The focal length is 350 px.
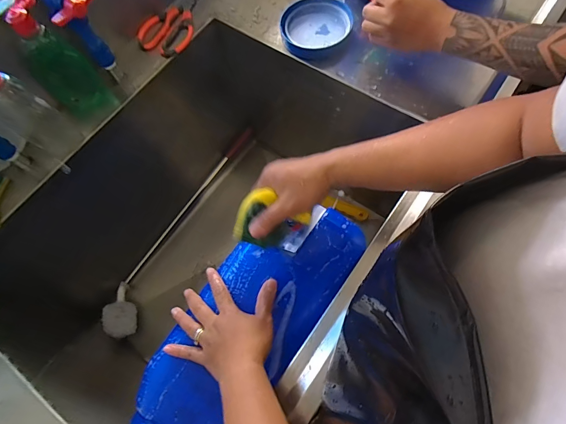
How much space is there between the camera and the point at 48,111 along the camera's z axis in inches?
20.57

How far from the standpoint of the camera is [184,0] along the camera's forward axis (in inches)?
26.60

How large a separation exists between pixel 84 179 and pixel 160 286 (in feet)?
0.987

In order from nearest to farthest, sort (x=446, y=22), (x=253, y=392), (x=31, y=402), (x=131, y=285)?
(x=253, y=392)
(x=31, y=402)
(x=446, y=22)
(x=131, y=285)

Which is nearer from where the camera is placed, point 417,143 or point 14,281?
point 417,143

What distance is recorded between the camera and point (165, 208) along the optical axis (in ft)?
3.119

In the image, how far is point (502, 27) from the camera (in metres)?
0.443

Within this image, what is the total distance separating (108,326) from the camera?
78.8cm

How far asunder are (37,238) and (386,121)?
733mm

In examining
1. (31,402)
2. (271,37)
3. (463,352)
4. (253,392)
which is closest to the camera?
(463,352)

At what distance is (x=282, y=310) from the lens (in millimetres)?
486

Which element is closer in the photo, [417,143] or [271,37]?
[417,143]

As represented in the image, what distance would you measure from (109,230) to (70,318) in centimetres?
20.9

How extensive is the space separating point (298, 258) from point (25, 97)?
0.425 metres

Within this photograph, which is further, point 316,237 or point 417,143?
point 316,237

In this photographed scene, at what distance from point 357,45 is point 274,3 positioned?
177mm

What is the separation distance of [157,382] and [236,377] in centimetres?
15.3

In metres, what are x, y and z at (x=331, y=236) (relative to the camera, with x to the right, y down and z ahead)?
(0.071, 0.036, 0.507)

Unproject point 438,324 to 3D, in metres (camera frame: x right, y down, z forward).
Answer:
(0.070, 0.051, 0.156)

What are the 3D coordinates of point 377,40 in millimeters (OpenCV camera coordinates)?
(145, -260, 541)

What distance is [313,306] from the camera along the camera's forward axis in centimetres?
49.5

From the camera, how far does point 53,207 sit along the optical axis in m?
0.786

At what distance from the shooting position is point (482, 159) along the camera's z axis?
1.103 feet
